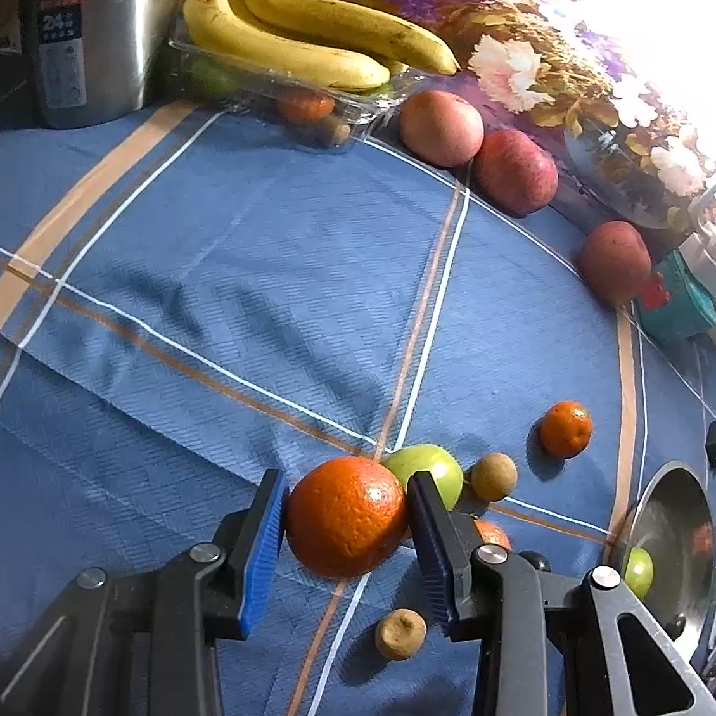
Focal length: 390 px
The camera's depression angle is 60 deg.
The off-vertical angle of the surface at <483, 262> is 90 deg.
